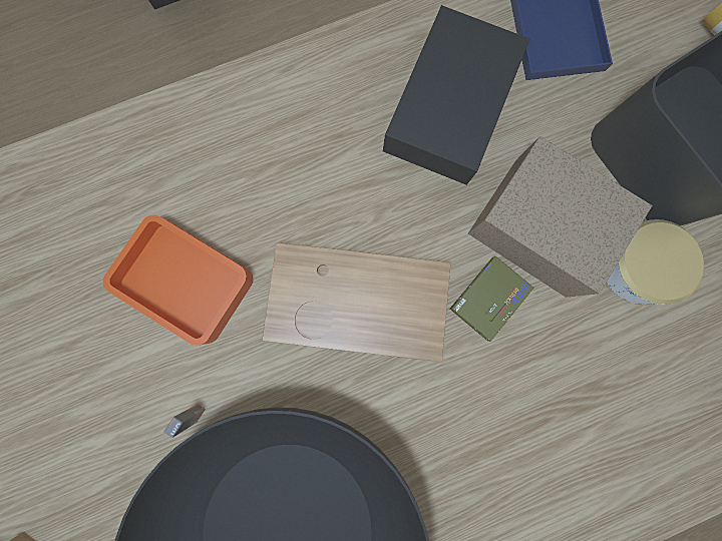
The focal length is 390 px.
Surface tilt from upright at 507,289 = 90 degrees
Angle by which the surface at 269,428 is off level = 39 degrees
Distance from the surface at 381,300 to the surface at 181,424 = 21.6 cm
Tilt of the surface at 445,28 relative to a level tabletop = 0 degrees
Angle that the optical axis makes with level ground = 83 degrees
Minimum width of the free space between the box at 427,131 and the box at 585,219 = 3.0 cm
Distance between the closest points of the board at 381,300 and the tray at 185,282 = 2.1 cm
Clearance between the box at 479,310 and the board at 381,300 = 0.4 cm
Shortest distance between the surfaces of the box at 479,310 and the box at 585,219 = 0.7 cm
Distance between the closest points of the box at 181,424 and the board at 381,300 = 9.0 cm
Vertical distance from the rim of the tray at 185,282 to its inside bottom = 2.0 cm
